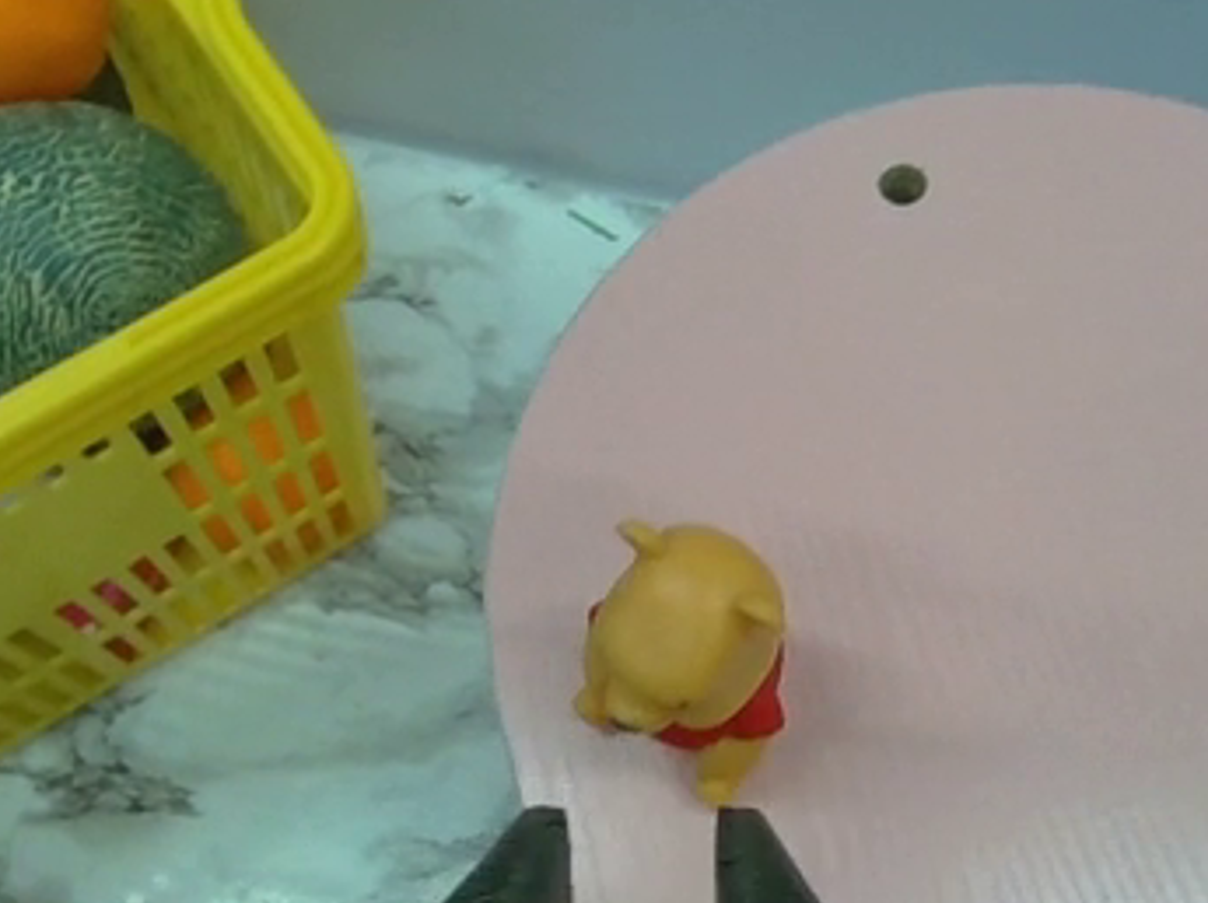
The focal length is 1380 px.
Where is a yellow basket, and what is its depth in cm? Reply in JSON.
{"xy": [187, 463], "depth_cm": 45.1}
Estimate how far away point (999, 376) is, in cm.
22.9
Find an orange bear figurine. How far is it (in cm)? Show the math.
Position in the image: (684, 638)
Edge pixels: (584, 644), (778, 676)
Size in the image = sqrt((778 - 584)^2 + (676 - 644)^2) = 197 px
Actual size: about 2.5 cm
Distance = focal length * actual size / size in the image = 1380 * 2.5 / 197 = 17.5 cm
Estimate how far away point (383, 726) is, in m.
0.584
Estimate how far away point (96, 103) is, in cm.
52.9
